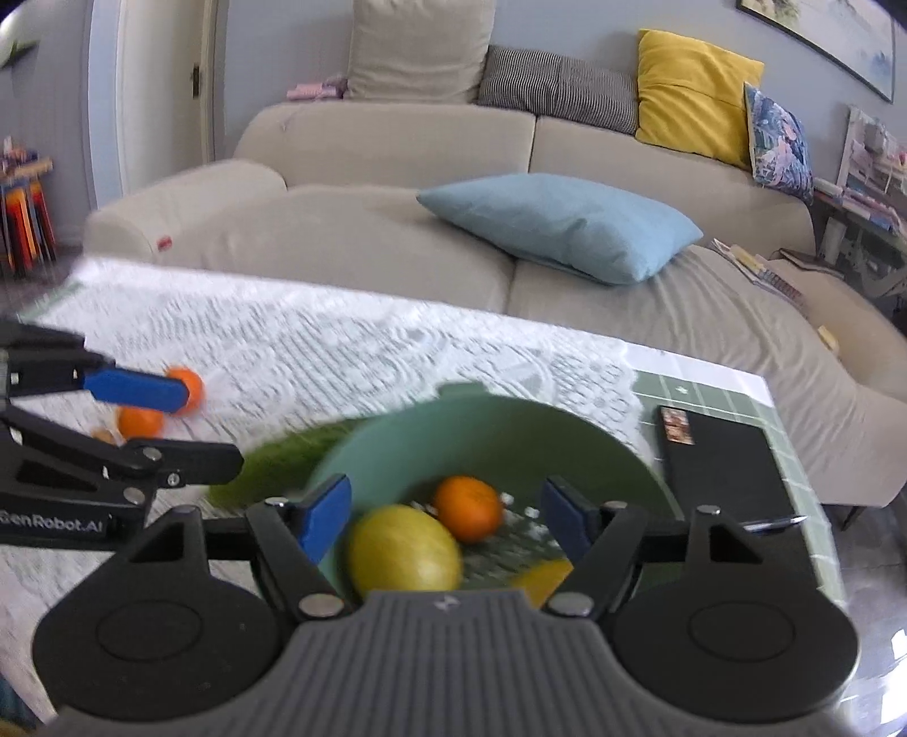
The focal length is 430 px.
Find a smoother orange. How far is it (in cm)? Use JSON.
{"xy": [470, 510], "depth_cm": 25.2}
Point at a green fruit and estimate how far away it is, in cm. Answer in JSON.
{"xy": [401, 549], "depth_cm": 20.2}
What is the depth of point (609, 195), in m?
0.661
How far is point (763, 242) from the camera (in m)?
0.992
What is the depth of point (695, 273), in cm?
71.5
